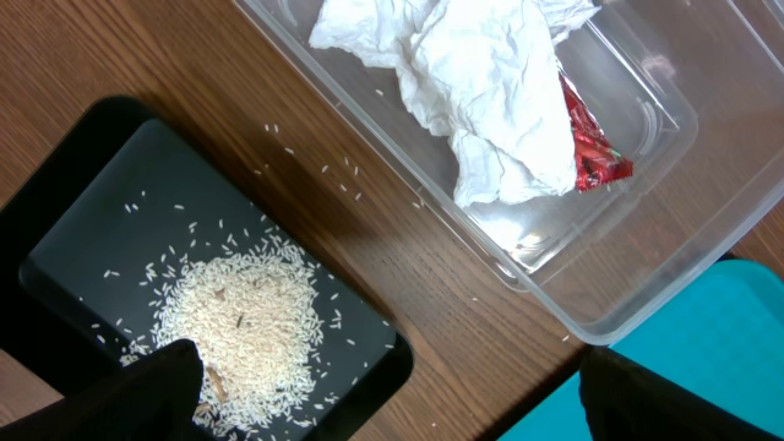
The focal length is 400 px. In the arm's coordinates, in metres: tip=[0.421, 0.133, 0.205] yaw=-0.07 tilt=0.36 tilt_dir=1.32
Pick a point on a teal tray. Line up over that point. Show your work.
Teal tray: pixel (708, 342)
Spot straight below the gripper: (373, 237)
Error right in the image: about 0.276 m
Error up in the image: about -0.086 m
Image right, in the arm's axes = (cos(yaw), sin(yaw)) = (cos(-0.07), sin(-0.07)) = (0.998, -0.070)
Image up, in the arm's axes = (-sin(yaw), cos(yaw)) = (0.070, 0.998)
Move = error right * image right + error up * image up = 0.276 * (0.998, -0.070) + (-0.086) * (0.070, 0.998) = (0.269, -0.105) m
Target = tip + move = (0.421, 0.133) + (0.269, -0.105) = (0.690, 0.028) m
Distance to move = sqrt(0.269^2 + (-0.105)^2) = 0.289 m
Already lined up (within 0.02 m)? 0.289 >= 0.02, so no
